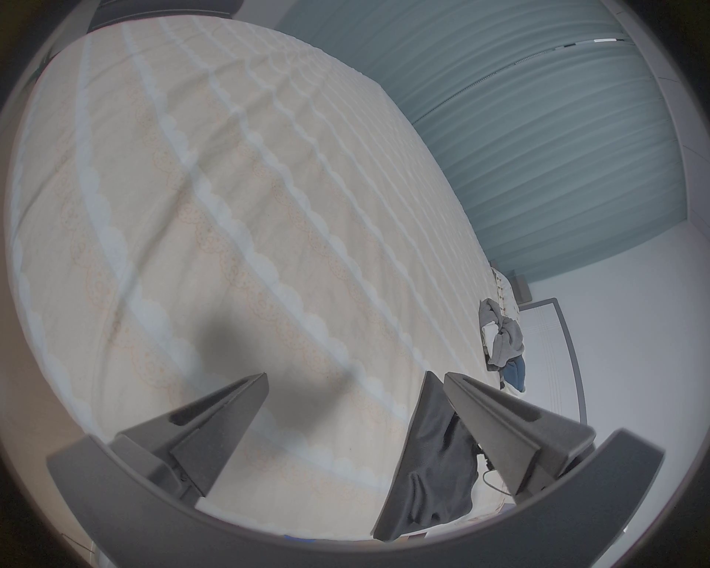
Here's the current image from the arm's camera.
Prompt: Depth of point x=513, y=232 from the viewer?
[A] 1258 millimeters [B] 652 millimeters
Response: [A] 1258 millimeters

Prompt: Compute the depth of point x=212, y=389 in camera coordinates.
[A] 127 millimeters [B] 84 millimeters [C] 55 millimeters [D] 194 millimeters
Response: [B] 84 millimeters

Prompt: Distance from camera: which is greater, point x=507, y=405 or point x=442, y=450?
[A] point x=442, y=450 [B] point x=507, y=405
Response: [A] point x=442, y=450

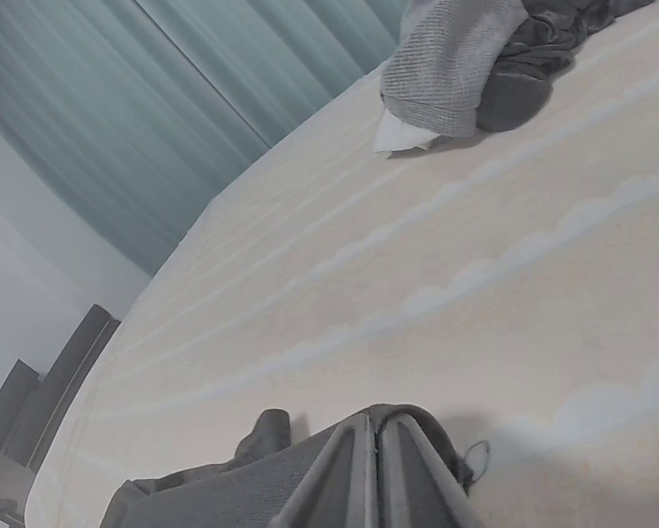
Prompt: Depth of point x=583, y=355 from the viewer?
[A] 162 millimeters [B] 84 millimeters
Response: [B] 84 millimeters

Prompt: Compute the depth of point x=644, y=184 in camera coordinates.
[A] 51 millimeters [B] 184 millimeters [C] 97 millimeters
Response: [C] 97 millimeters

Prompt: Distance from camera: which is greater, point x=175, y=207 or point x=453, y=268?
[A] point x=175, y=207 [B] point x=453, y=268
Response: [A] point x=175, y=207

